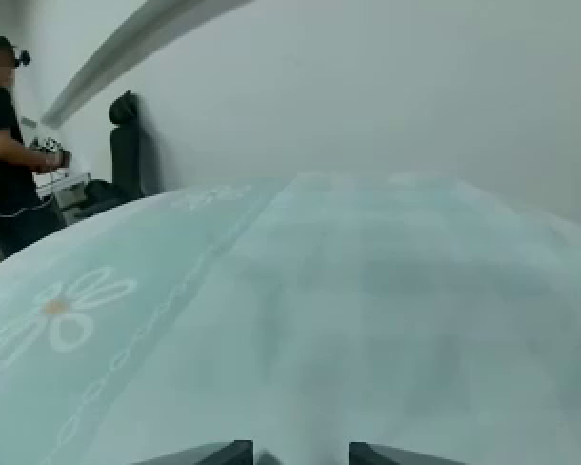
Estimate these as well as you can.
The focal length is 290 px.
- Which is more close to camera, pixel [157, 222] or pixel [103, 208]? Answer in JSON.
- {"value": "pixel [157, 222]"}
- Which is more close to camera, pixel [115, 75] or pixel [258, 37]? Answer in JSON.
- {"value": "pixel [258, 37]"}
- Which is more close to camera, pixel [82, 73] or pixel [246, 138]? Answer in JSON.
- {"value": "pixel [246, 138]"}
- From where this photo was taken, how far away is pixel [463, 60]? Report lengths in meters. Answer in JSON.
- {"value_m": 0.69}
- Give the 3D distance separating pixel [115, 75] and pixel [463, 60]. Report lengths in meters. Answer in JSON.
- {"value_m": 2.01}
